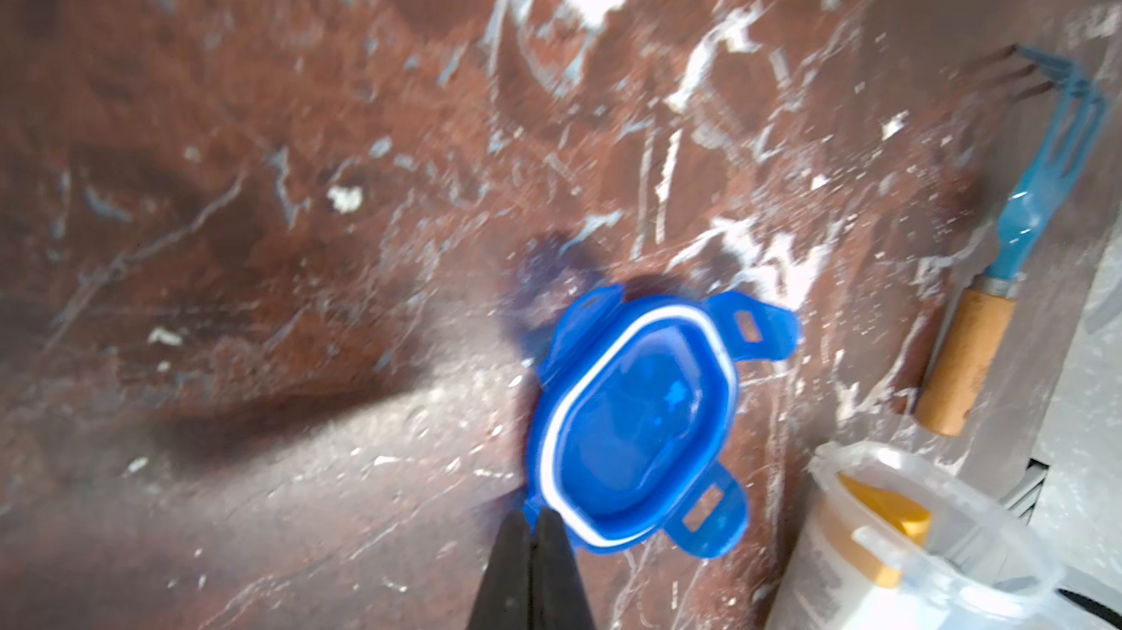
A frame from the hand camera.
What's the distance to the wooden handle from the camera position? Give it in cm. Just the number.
25.3
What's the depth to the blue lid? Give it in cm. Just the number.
15.4
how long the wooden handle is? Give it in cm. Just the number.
7.9
